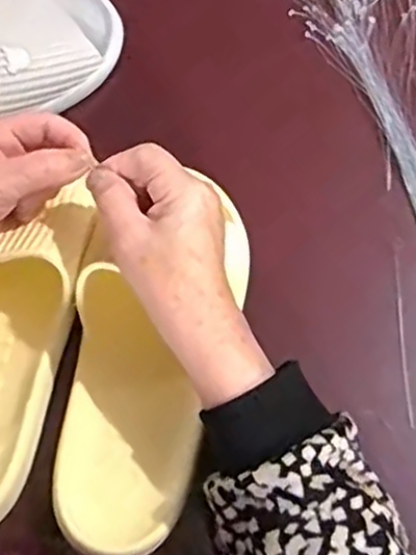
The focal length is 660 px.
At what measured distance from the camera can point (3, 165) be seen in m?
0.370

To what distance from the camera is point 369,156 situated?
1.717 feet

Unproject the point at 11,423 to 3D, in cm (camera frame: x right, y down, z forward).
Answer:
(-11.7, 8.4, 41.9)

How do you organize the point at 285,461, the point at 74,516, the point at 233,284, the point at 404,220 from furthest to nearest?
the point at 404,220 → the point at 233,284 → the point at 74,516 → the point at 285,461

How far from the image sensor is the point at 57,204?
17.33 inches

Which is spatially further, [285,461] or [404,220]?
[404,220]

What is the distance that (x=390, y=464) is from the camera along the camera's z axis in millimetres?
444

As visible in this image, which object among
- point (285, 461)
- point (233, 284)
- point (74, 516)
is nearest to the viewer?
point (285, 461)

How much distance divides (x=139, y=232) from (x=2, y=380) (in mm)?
141

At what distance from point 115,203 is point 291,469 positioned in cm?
16.6

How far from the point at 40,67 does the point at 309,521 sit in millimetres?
357

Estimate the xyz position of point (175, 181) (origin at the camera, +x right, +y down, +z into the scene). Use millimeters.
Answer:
(-19, -55, 370)

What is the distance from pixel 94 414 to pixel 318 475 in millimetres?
141

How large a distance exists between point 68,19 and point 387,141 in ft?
0.945

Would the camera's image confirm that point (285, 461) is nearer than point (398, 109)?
Yes

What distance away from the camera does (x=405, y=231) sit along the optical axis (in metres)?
0.498

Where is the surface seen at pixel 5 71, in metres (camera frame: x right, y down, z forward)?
(-0.150, -0.152, 0.469)

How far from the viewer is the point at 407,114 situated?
1.782ft

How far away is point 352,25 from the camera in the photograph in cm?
57.2

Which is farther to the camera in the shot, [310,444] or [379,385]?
[379,385]

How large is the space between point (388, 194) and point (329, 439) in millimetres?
221

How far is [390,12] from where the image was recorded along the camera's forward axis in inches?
22.99

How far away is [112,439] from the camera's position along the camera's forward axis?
16.54 inches
